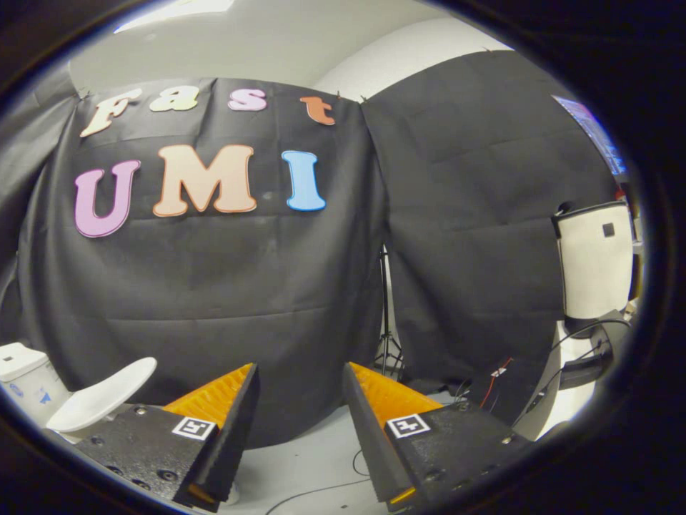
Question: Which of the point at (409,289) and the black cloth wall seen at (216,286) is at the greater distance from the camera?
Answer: the point at (409,289)

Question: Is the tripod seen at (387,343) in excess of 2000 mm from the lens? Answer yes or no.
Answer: no

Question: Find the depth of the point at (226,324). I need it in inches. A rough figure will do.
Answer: around 24 in

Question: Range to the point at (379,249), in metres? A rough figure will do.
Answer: around 1.17 m

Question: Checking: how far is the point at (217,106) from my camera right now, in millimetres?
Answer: around 795 mm

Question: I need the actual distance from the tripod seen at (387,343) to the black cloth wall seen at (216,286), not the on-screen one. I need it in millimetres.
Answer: around 984 mm

